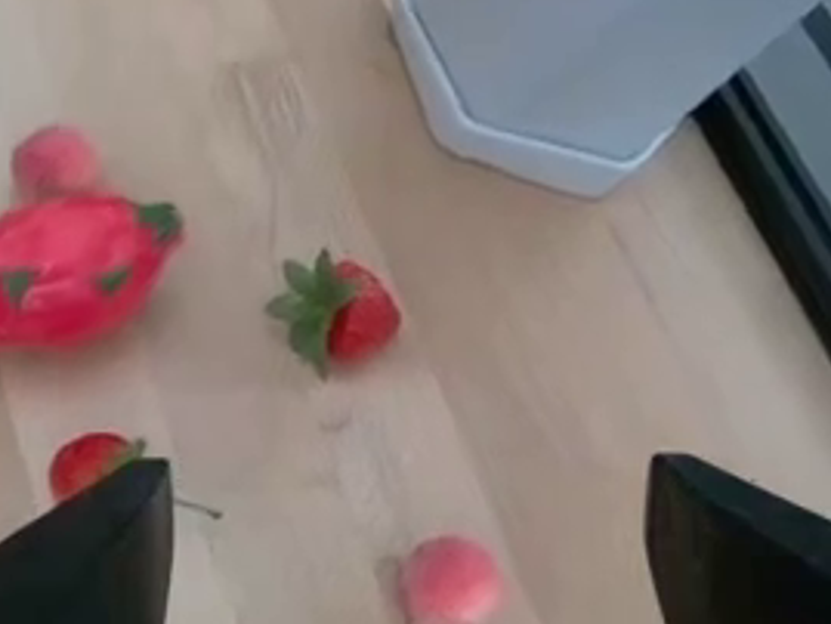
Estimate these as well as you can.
What's the z-distance of the pink ball @ (452, 585) from the camera?
Its depth is about 0.303 m.

How wide does the hand have to open to take the strawberry @ (338, 307)?
Somewhere near 0.035 m.

